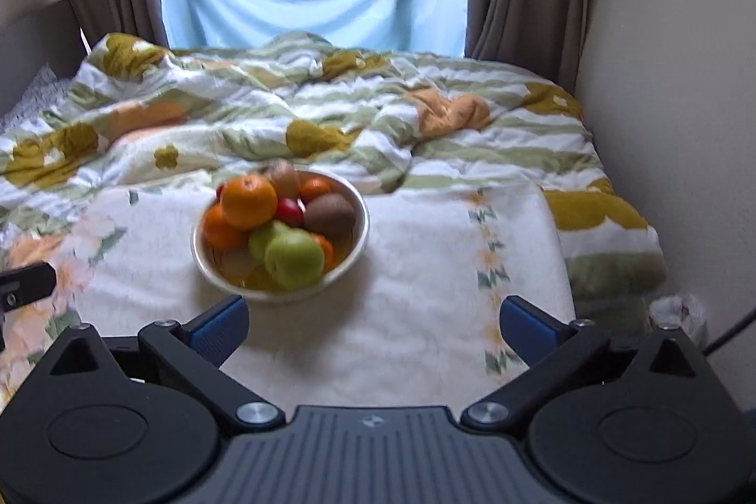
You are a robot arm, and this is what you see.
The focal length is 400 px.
A hand reaching in from which edge of the photo is more likely to knock the bowl at (211, 263), left or right? -> Left
If this photo were rotated 360 degrees, which side would the orange at (247, 199) be on, left or right? -> Left
